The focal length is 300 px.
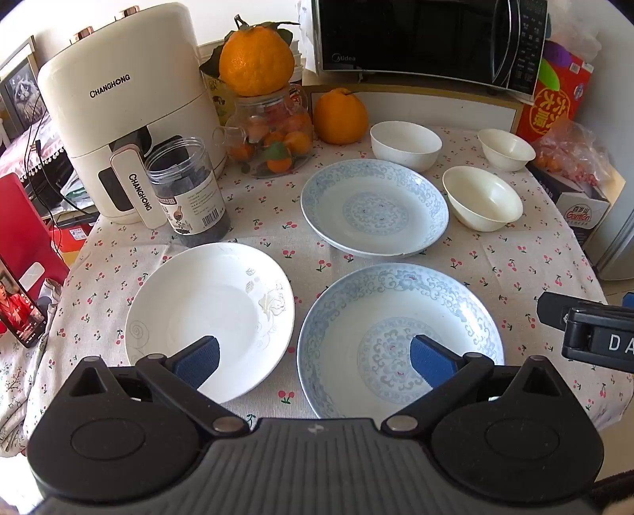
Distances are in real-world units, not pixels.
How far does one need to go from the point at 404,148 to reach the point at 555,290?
320mm

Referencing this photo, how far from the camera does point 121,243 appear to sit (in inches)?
14.41

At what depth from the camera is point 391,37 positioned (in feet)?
1.22

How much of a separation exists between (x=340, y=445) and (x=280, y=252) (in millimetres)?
289

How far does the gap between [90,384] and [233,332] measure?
0.20 metres

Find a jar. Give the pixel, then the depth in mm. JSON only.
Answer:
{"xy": [186, 186], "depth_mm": 278}

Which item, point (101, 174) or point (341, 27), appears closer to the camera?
point (101, 174)

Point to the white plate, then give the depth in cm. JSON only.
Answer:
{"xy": [210, 313], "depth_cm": 28.4}

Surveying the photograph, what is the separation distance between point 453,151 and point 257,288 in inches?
16.85

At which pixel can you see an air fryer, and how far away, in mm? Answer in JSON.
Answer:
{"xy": [123, 111], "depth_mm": 258}

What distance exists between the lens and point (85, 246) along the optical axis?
1.215 ft

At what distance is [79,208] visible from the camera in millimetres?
635

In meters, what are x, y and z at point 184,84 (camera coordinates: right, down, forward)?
(-0.165, -0.232, 0.292)

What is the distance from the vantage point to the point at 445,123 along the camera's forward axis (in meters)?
0.53

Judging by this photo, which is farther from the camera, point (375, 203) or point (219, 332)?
point (375, 203)

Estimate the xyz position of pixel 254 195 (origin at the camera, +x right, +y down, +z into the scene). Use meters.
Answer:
(-0.084, -0.102, 0.396)

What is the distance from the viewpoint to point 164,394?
69mm

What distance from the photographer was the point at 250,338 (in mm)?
265

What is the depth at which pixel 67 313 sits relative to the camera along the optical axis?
29.6 centimetres

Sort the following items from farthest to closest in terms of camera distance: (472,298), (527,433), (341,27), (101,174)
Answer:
(341,27) → (101,174) → (472,298) → (527,433)
